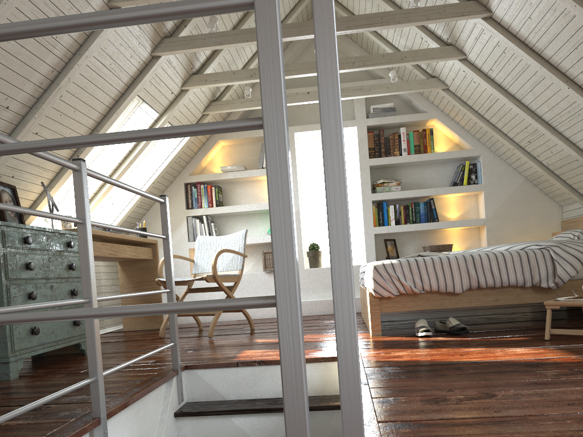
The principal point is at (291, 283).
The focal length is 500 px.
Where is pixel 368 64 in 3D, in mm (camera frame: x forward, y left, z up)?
(3647, -562, 1596)

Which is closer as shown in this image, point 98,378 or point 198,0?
point 198,0

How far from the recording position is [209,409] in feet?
7.56

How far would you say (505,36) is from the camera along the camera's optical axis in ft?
9.93

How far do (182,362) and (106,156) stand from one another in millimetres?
2101

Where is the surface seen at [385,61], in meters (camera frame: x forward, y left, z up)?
(3.64, -0.68, 1.61)

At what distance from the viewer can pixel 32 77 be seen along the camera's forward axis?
8.36ft

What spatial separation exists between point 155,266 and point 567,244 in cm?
325

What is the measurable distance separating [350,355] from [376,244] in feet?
14.3

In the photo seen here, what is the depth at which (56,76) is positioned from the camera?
268 cm

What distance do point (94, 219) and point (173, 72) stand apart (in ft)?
5.42

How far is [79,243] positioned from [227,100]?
3142 mm

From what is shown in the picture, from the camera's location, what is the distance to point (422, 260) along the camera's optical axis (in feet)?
9.64

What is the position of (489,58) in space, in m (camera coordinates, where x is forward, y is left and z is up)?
(3.41, -1.35, 1.53)

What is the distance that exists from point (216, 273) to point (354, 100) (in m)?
2.44

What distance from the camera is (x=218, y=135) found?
492 cm

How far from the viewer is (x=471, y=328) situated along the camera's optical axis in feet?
9.96

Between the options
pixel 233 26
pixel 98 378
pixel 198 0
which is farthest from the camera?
pixel 233 26

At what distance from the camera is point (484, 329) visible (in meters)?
2.95

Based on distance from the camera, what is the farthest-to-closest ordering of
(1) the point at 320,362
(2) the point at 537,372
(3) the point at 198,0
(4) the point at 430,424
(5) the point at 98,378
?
(1) the point at 320,362 → (2) the point at 537,372 → (5) the point at 98,378 → (4) the point at 430,424 → (3) the point at 198,0

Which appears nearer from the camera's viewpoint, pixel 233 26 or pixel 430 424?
pixel 430 424

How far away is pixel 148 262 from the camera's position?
452cm
